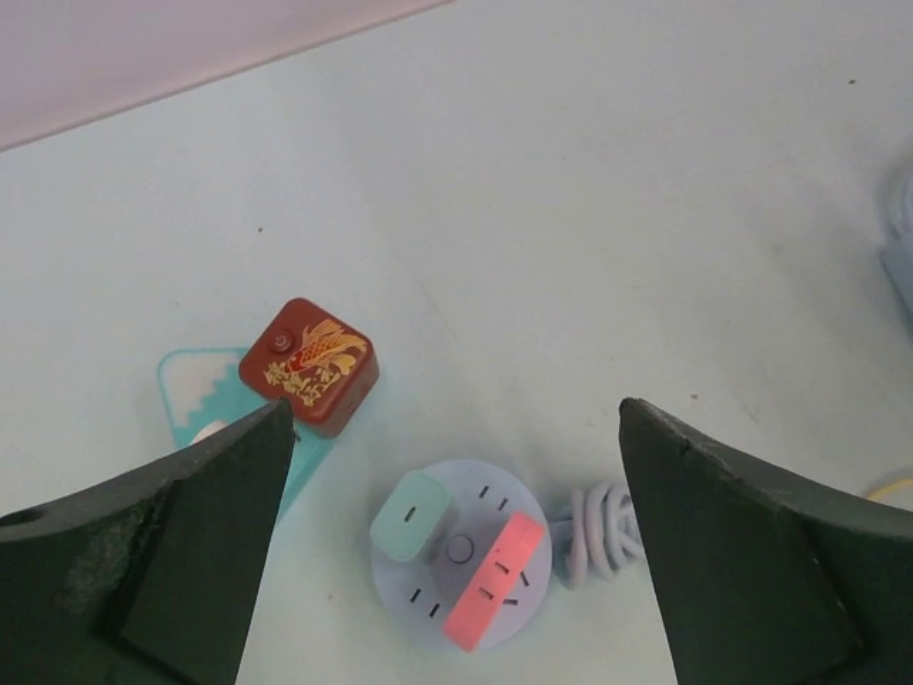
Estimate the distance from the camera to the pink block near (x=495, y=581).

24.2 centimeters

real length of the pink block near (x=495, y=581)?

6.2 centimeters

Not the pixel distance, the real one: how far is the dark red cube near (x=308, y=364) from the mint block near (x=412, y=517)?

9.6 centimeters

How wide is the pink block near (x=495, y=581), so I know how far to open the claw?

1.7 centimeters

